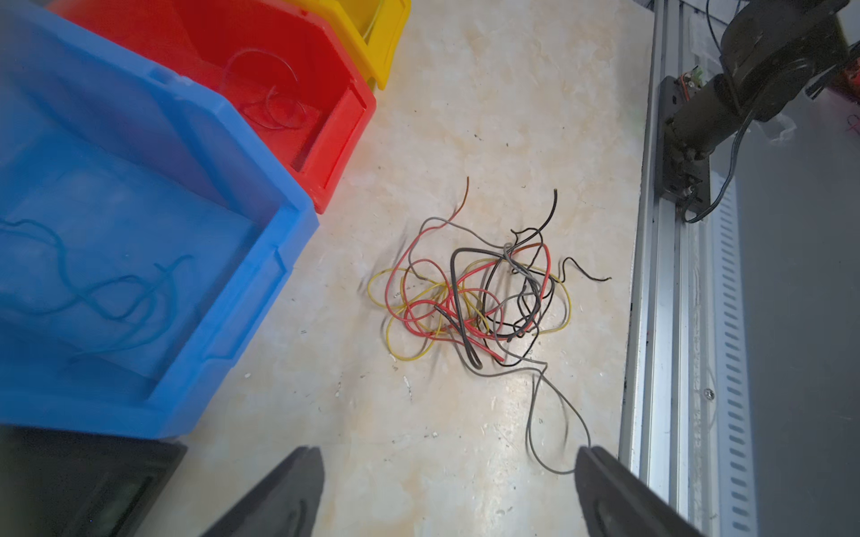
Taken left-right from the claw, the blue bin at (x=150, y=200) is located 22.4 cm left.
The TCP must translate sideways to align with the red bin at (x=261, y=51), by 14.8 cm left.
The lateral correction needed for the yellow bin at (x=377, y=32) is to the left.
The remaining forward travel before the fingers are even with the yellow bin at (x=377, y=32) is 27.8 cm.
